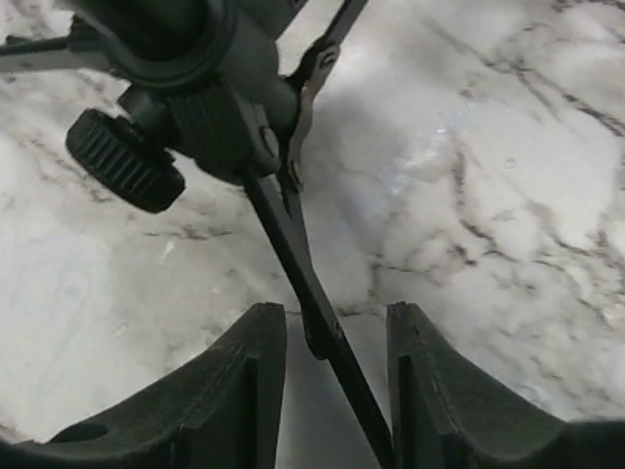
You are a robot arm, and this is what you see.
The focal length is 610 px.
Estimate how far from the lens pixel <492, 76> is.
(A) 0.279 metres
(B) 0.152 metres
B
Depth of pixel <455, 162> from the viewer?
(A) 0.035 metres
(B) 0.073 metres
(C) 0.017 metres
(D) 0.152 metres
D
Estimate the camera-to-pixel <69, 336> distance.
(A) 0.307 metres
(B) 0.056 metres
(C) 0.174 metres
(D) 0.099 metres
C
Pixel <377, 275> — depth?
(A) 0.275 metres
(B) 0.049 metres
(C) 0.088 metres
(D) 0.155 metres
D
